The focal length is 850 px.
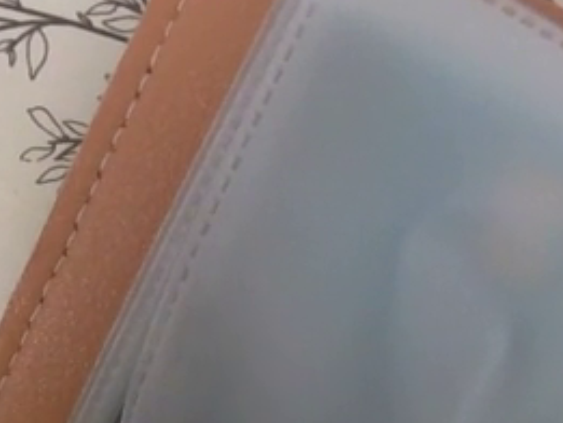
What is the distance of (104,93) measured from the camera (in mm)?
94

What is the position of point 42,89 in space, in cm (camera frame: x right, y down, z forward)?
(-2.6, -1.3, 9.4)

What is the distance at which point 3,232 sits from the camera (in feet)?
0.310

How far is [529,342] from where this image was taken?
90 mm

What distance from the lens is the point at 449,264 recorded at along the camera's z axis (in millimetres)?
89

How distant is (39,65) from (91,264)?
22 millimetres

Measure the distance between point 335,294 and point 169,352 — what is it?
0.018 m

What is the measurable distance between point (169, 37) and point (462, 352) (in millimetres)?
46

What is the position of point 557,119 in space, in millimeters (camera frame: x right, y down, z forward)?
(28, -9, 89)

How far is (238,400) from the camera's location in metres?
0.087

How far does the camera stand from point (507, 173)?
0.089m

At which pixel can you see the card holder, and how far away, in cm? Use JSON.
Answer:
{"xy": [83, 229], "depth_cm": 9.3}

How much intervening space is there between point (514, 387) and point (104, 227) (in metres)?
0.048

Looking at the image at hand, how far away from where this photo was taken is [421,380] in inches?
3.51

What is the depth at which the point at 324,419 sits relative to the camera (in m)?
0.088
